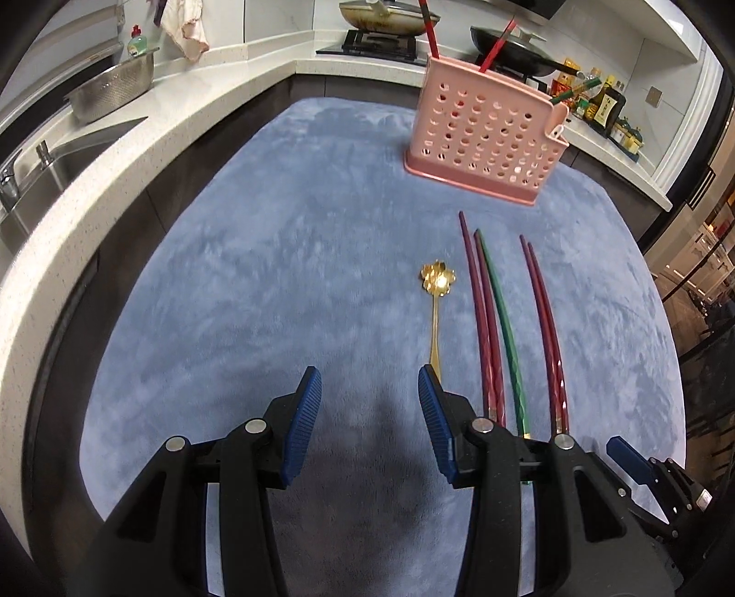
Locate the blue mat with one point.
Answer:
(275, 275)

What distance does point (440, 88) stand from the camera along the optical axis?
217 mm

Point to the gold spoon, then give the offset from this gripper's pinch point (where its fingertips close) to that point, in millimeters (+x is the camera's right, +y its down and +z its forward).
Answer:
[435,316], offset (52, -21, 82)

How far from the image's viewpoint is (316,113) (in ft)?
1.26

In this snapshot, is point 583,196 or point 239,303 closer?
point 239,303

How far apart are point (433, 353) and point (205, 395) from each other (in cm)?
16.3

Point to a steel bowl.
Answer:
(112, 93)

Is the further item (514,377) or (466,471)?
(514,377)

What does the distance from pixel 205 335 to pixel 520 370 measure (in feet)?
0.79

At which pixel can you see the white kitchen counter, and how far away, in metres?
(152,133), 0.227 metres

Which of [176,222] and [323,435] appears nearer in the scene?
[323,435]

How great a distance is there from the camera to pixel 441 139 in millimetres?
267

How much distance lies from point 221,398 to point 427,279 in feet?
0.58

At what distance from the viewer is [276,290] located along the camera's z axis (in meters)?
0.21

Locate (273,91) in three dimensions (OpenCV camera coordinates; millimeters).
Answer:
(-203, -441, 460)

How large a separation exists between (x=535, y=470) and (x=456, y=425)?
30 mm

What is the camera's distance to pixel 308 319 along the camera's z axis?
19.9 cm

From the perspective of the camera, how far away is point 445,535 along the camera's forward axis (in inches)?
5.03

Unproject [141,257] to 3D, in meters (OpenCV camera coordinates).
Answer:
(-0.281, -0.050, 0.264)

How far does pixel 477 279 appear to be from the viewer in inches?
9.27

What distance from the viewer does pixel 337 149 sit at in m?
0.33
